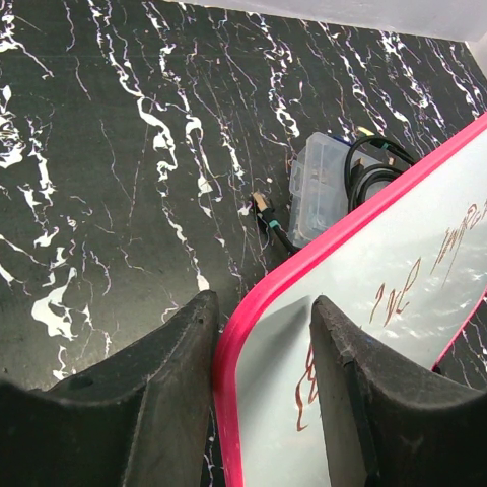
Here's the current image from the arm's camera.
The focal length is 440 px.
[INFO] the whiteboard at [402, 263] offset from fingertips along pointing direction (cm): 4.8
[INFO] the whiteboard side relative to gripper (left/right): right
